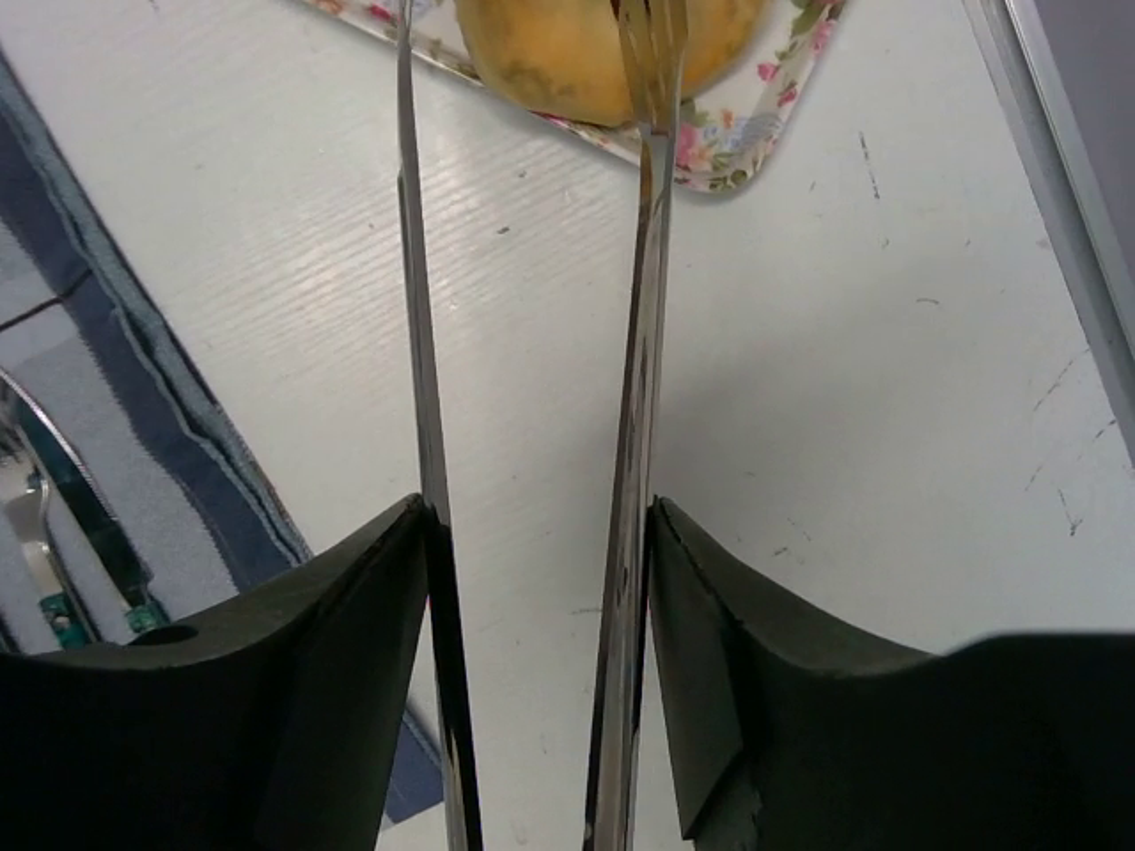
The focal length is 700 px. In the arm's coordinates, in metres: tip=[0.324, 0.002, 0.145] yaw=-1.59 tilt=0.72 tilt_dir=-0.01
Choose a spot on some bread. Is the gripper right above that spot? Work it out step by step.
Bread: pixel (550, 54)
Going straight down, the gripper lands at: (556, 421)
Offset right in the picture ≈ -0.001 m
Offset up in the picture ≈ 0.126 m
Picture right, in the arm's axes = (cos(yaw), sin(yaw)) = (cos(-1.59), sin(-1.59)) = (-0.019, -1.000)
Picture up, in the arm's axes = (-sin(yaw), cos(yaw)) = (1.000, -0.019)
Move = offset right * picture right + offset up * picture up = -0.001 * (-0.019, -1.000) + 0.126 * (1.000, -0.019) = (0.126, -0.001) m
New position = tip + move = (0.324, 0.002) + (0.126, -0.001) = (0.450, 0.001) m
Length of the move = sqrt(0.126^2 + (-0.001)^2) = 0.126 m
Lined up (within 0.02 m)? 0.126 >= 0.02, so no
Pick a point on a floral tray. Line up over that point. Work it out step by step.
Floral tray: pixel (735, 123)
Going straight down, the gripper lands at: (556, 421)
Offset right in the picture ≈ 0.067 m
Offset up in the picture ≈ 0.115 m
Picture right, in the arm's axes = (cos(yaw), sin(yaw)) = (cos(-1.59), sin(-1.59)) = (-0.019, -1.000)
Picture up, in the arm's axes = (-sin(yaw), cos(yaw)) = (1.000, -0.019)
Move = offset right * picture right + offset up * picture up = 0.067 * (-0.019, -1.000) + 0.115 * (1.000, -0.019) = (0.114, -0.069) m
New position = tip + move = (0.324, 0.002) + (0.114, -0.069) = (0.438, -0.067) m
Length of the move = sqrt(0.114^2 + (-0.069)^2) = 0.133 m
Lined up before moving (within 0.02 m)? 0.133 >= 0.02, so no
